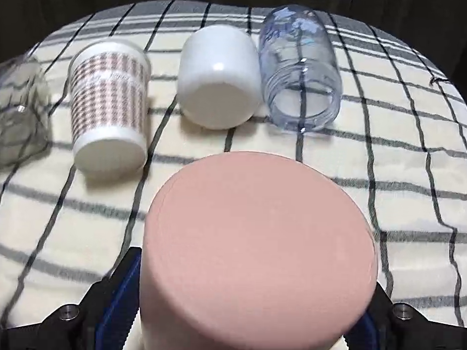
In normalised coordinates running from -1 at the right edge to +1 at the left edge, is the checked cloth located at 33,233's horizontal coordinate negative or positive?
Answer: positive
Which side of the frame, left or right, would you cut away to lose the patterned paper cup located at 110,72 while keeping the white cup located at 220,68?
Answer: left
A vertical partition drawn in the image halfway between the white cup located at 220,68 and the patterned paper cup located at 110,72 splits the picture in two. Which part holds the patterned paper cup located at 110,72: left or right?
Answer: left
